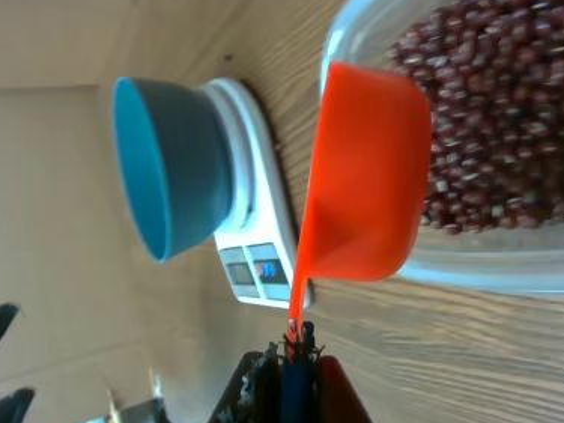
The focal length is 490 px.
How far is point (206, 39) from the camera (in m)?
0.51
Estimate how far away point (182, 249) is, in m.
0.41
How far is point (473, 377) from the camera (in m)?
0.28
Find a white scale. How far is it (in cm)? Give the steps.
Pixel: (254, 232)
Edges: (231, 78), (263, 304)
Apparent span = sqrt((263 - 231)^2 + (304 - 78)^2) = 228 px
Physical span ≈ 21.5 cm
Depth = focal length * physical span / apparent span = 490 * 21.5 / 228 = 46.2 cm
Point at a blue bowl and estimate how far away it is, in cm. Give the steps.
Pixel: (170, 140)
Edges: (157, 82), (192, 246)
Apparent span = sqrt((192 - 157)^2 + (246 - 82)^2) = 168 px
Physical span ≈ 13.7 cm
Depth = focal length * physical span / apparent span = 490 * 13.7 / 168 = 40.0 cm
